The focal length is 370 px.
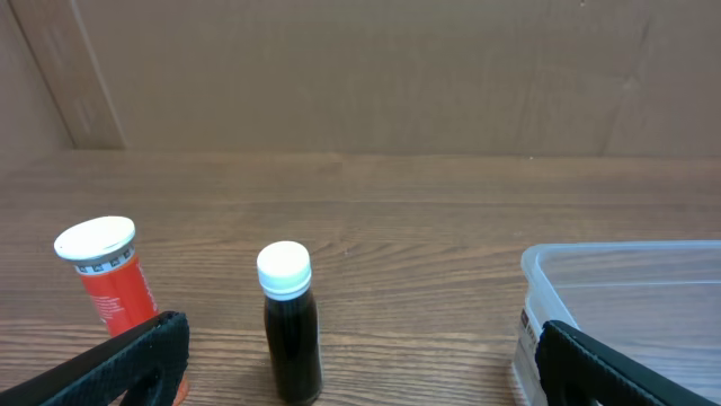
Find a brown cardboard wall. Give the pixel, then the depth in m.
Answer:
(361, 68), 0.545 m

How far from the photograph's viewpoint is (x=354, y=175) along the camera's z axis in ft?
1.780

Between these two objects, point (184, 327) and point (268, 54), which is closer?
point (184, 327)

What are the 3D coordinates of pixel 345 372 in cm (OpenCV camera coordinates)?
(-1.2, 12.3, 26.7)

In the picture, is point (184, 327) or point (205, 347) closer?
point (184, 327)

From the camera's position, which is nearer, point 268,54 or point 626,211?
point 626,211

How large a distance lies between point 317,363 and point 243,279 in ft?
0.486

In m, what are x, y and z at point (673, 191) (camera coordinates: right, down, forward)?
(0.434, -0.018, 0.504)

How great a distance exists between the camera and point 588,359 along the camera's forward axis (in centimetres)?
7.4

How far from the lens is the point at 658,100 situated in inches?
21.86

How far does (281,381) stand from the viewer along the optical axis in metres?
0.232

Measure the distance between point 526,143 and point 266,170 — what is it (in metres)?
0.420

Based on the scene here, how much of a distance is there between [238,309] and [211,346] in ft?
0.132

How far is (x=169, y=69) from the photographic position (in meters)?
0.556

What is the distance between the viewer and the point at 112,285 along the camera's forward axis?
18.3 cm

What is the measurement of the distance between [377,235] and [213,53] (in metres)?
0.375

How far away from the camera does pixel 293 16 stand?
0.512m

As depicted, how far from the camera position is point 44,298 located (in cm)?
33.1
